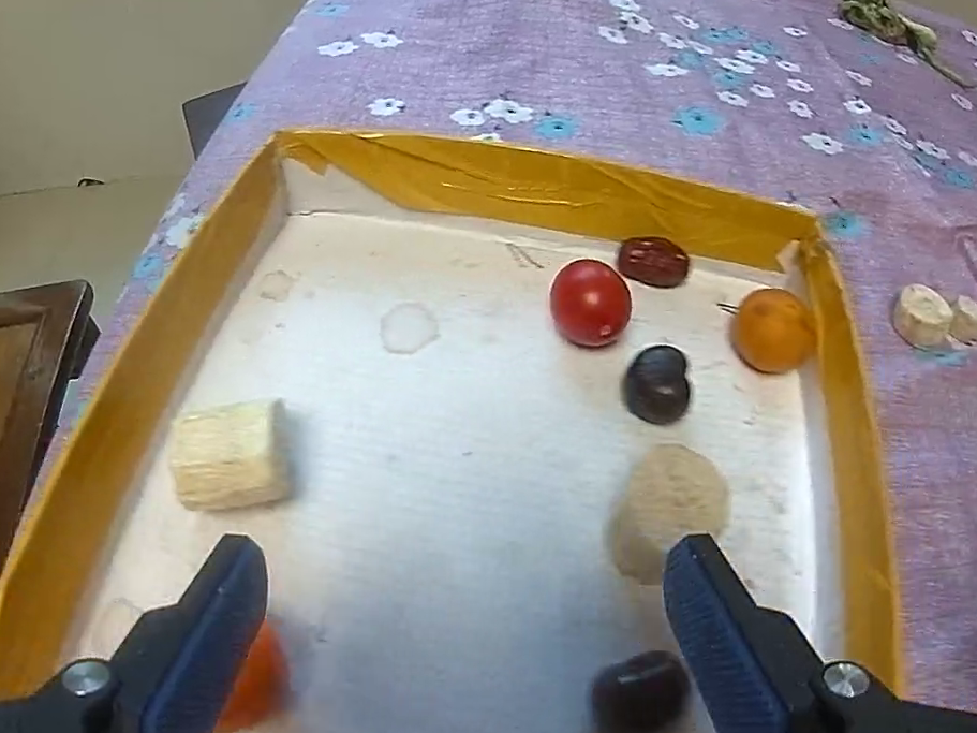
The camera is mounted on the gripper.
**Question:** Find the true width of the dark plum. Reply in plain English.
**Answer:** roughly 0.024 metres

**Question:** Which is closest to the camera between the dark red date and the dark plum? Reply in plain English.
**Answer:** The dark plum sits closer.

**Question:** What's the grasp width for the red tomato? Reply in plain English.
**Answer:** Looks like 0.030 metres.

**Question:** At what distance from the camera does the orange citrus fruit appear? Reply in plain English.
**Answer:** Looks like 0.220 metres.

**Question:** If I drew a straight line from the dark plum at (656, 383) to the red tomato at (589, 303), how long would it be? Reply in plain English.
**Answer:** About 0.037 metres apart.

